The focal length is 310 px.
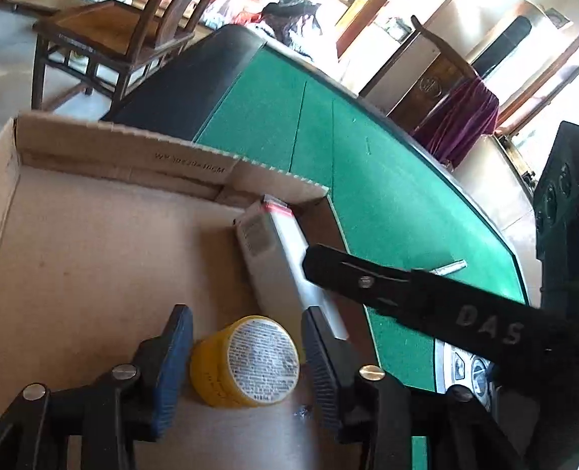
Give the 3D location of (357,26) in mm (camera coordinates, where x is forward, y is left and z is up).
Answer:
(1628, -480, 1312)

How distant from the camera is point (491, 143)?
1.684 m

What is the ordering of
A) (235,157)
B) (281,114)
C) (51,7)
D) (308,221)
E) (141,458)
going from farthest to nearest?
(51,7), (281,114), (308,221), (235,157), (141,458)

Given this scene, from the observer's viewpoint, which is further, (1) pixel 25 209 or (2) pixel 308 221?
(2) pixel 308 221

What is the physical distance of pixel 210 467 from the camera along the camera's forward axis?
0.113 metres

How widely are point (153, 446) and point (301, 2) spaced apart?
1.820m

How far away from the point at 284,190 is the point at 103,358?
14.6 cm

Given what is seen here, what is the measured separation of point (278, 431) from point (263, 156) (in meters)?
0.217

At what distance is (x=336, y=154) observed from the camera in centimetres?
35.1

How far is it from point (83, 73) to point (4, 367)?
3.463 feet

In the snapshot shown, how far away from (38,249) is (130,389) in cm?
9.4

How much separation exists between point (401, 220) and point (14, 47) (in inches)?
78.09

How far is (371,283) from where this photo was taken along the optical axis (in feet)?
0.399

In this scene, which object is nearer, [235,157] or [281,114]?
[235,157]

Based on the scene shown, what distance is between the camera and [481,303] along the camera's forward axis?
0.234 feet

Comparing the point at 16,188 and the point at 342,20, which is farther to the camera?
the point at 342,20

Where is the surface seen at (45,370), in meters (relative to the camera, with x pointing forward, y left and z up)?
(0.090, 0.099, -0.057)

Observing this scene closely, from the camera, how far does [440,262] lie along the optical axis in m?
0.373

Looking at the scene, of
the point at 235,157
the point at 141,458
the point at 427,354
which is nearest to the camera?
the point at 141,458

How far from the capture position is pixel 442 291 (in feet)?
0.263

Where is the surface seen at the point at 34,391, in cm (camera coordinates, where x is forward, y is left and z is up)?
(5.3, 6.6, -4.2)

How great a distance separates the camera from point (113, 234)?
0.141 m

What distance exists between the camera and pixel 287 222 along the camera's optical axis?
180mm
